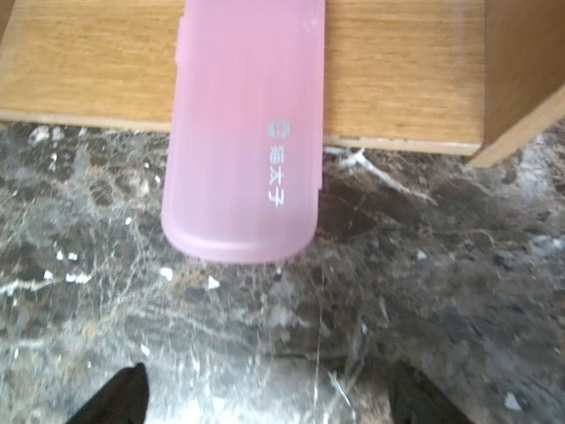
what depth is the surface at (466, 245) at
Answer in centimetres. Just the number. 16
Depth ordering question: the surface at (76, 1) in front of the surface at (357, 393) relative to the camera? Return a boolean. false
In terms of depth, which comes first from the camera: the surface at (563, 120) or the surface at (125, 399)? surface at (125, 399)
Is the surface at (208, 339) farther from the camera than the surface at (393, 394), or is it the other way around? surface at (208, 339)
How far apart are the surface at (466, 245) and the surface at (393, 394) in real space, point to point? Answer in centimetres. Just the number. 9
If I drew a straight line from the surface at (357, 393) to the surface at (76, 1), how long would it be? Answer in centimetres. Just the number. 29
